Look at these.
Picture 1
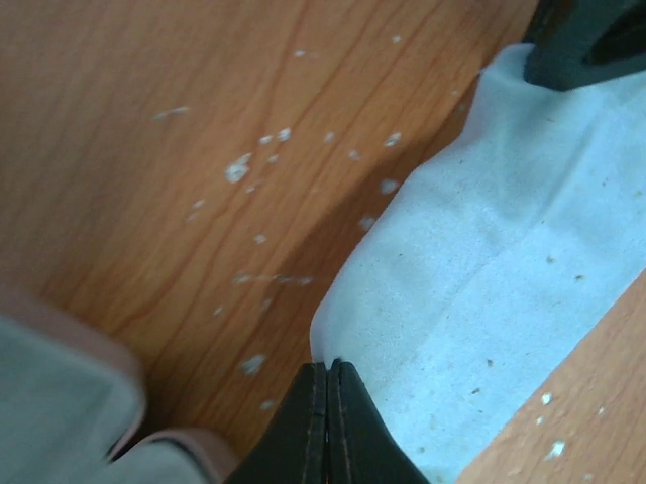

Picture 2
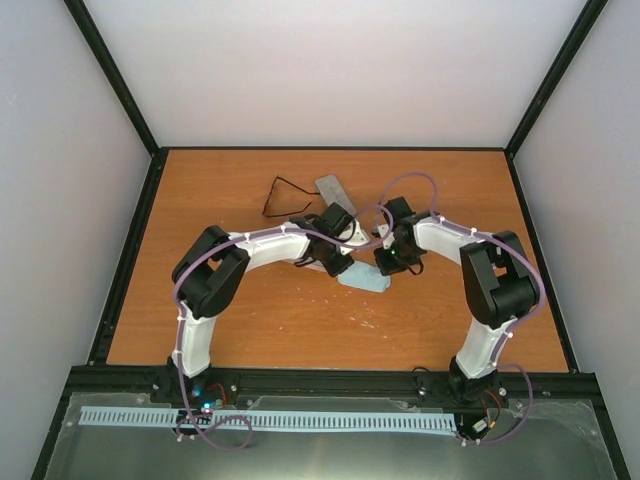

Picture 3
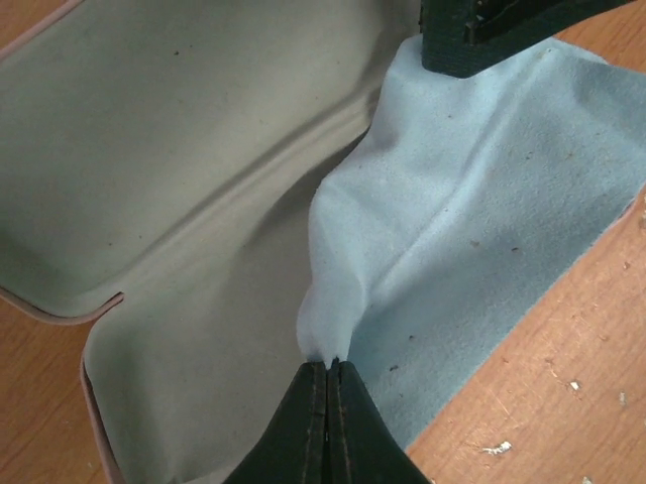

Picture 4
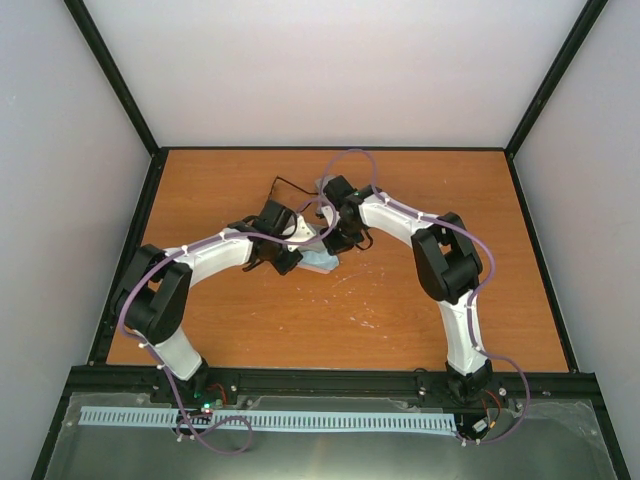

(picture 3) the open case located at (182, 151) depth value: 5 in
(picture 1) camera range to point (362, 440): 2 in
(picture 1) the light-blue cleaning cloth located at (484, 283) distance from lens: 4 in
